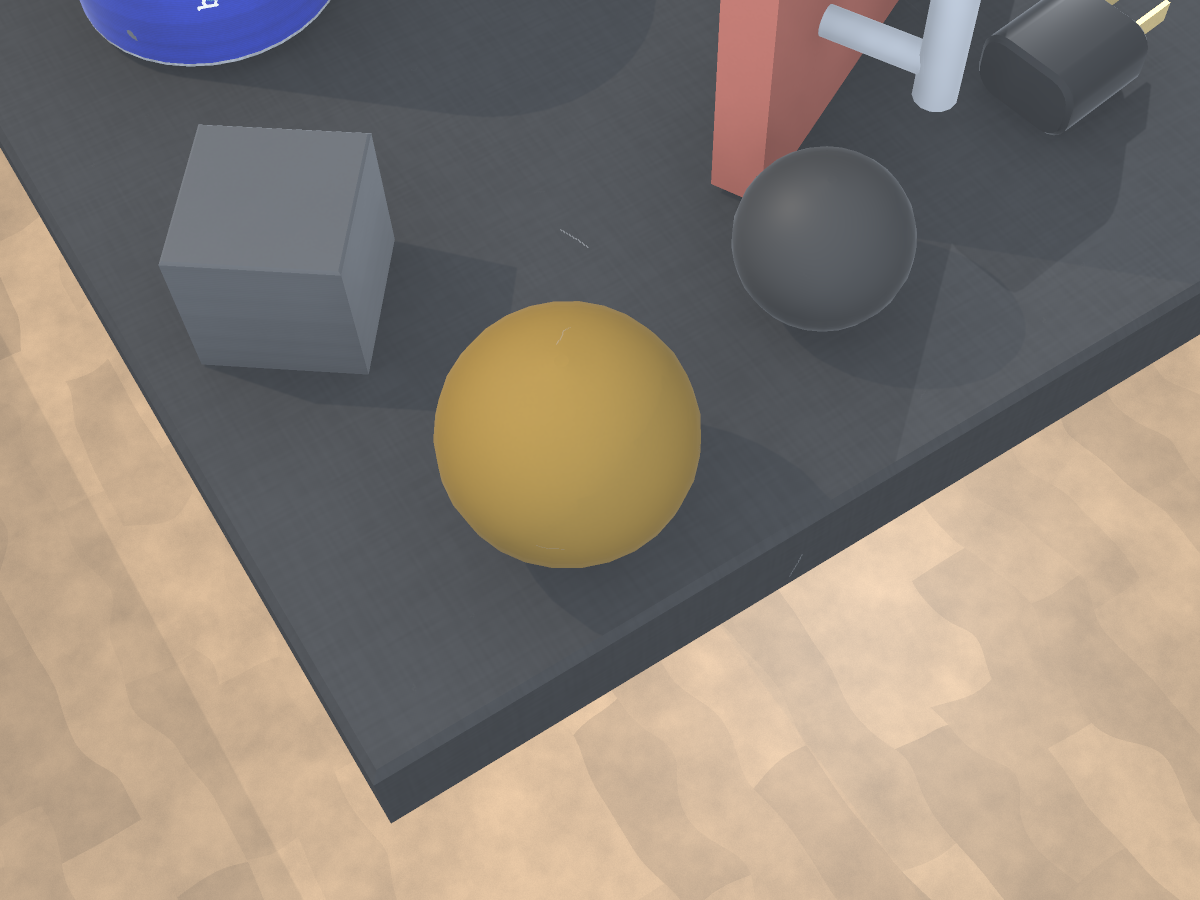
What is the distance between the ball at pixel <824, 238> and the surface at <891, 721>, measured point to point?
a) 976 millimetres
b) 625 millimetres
a
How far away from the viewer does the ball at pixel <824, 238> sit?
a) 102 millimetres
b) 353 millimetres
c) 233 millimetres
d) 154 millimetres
b
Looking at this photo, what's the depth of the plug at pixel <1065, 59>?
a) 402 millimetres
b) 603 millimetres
a
